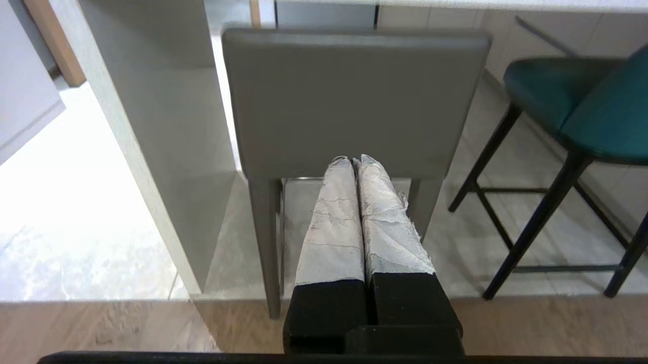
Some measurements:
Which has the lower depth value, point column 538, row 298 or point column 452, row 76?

point column 452, row 76

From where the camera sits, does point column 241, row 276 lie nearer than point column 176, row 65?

no

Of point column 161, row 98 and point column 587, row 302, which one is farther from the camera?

point column 587, row 302

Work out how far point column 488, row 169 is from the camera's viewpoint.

roughly 1490 mm

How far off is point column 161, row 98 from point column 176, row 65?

roughly 128 mm

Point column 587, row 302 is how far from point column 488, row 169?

roughly 654 mm

